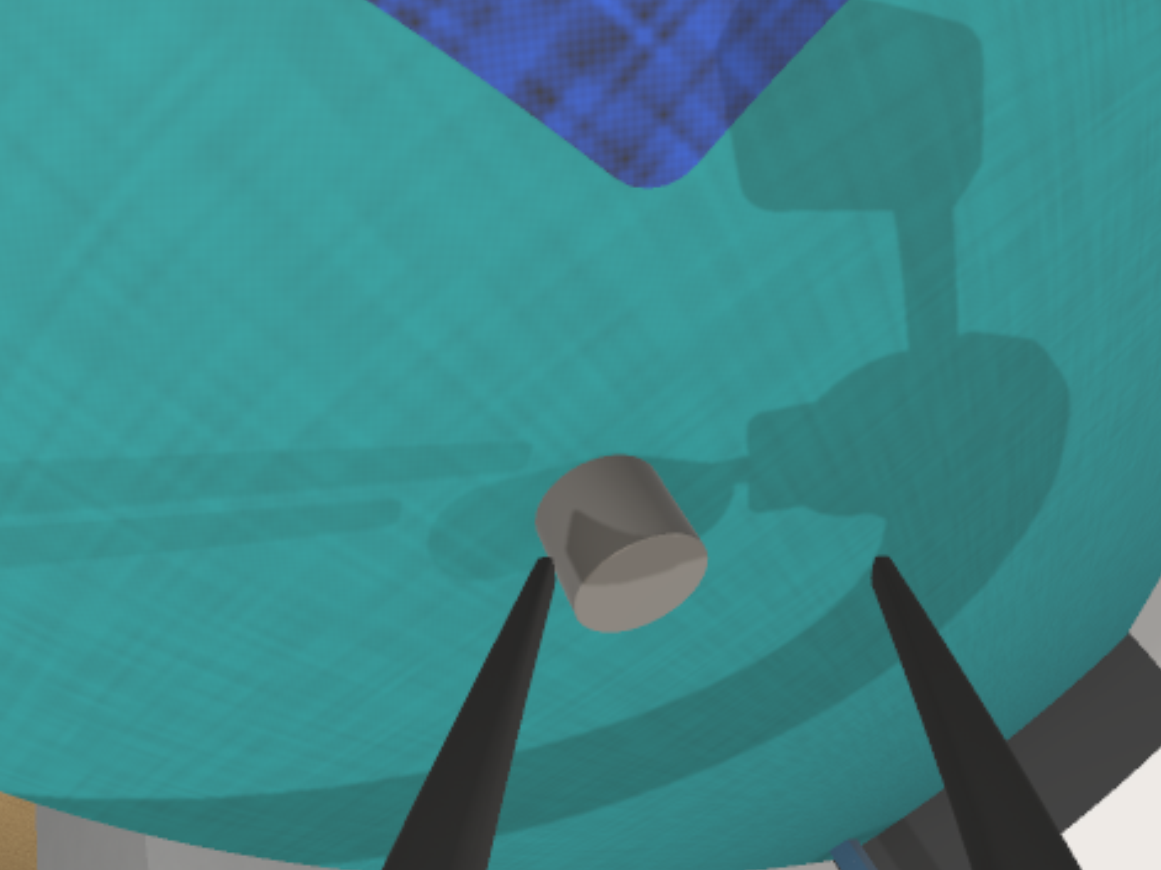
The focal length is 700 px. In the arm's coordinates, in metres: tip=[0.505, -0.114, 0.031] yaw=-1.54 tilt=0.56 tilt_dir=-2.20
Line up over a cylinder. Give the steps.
Cylinder: pixel (619, 543)
Where the gripper would land: (631, 442)
Offset right in the image: about -0.014 m
Offset up in the image: about -0.002 m
Image right, in the arm's axes = (cos(yaw), sin(yaw)) = (cos(-1.54), sin(-1.54)) = (0.031, -1.000)
Image up, in the arm's axes = (-sin(yaw), cos(yaw)) = (1.000, 0.031)
Move = offset right * image right + offset up * image up = -0.014 * (0.031, -1.000) + (-0.002) * (1.000, 0.031) = (-0.002, 0.014) m
Goal = tip + move = (0.505, -0.114) + (-0.002, 0.014) = (0.503, -0.100) m
Distance to move = sqrt((-0.002)^2 + 0.014^2) = 0.014 m
Already lined up (within 0.02 m)? 0.014 < 0.02, so yes
